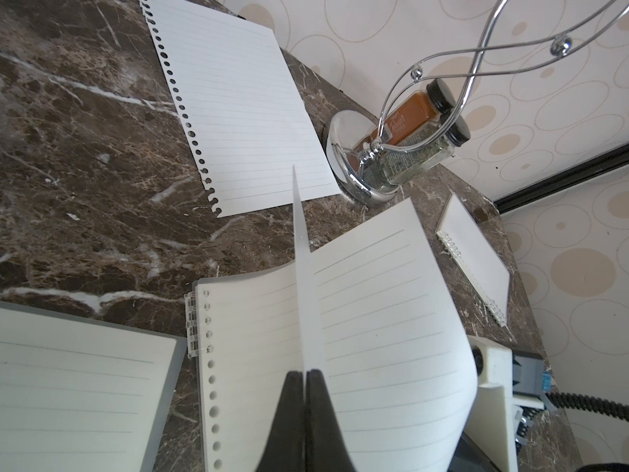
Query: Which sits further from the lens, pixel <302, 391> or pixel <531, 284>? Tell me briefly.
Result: Pixel <531, 284> is farther.
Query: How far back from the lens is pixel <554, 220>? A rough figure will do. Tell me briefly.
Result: Roughly 70 centimetres.
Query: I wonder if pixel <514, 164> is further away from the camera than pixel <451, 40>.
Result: yes
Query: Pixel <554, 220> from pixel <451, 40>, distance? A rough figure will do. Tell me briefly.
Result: They're about 53 centimetres apart.
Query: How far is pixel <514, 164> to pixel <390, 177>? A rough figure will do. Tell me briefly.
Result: That's roughly 48 centimetres.
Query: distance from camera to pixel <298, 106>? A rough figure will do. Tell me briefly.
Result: Pixel <298, 106> sits about 36 centimetres away.
